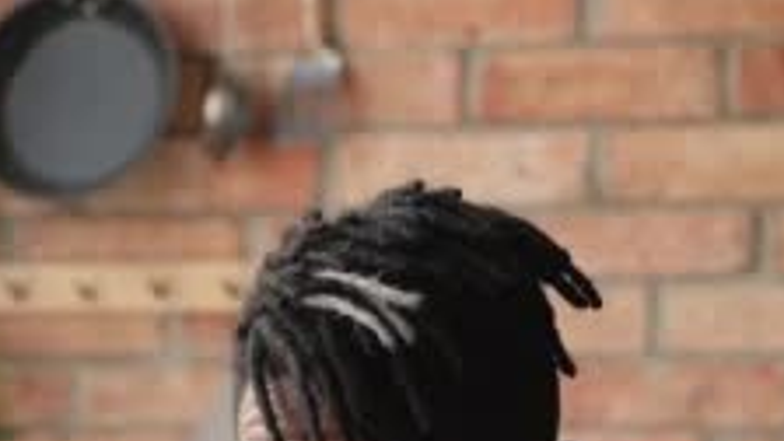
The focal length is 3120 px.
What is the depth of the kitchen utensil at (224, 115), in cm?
364.6
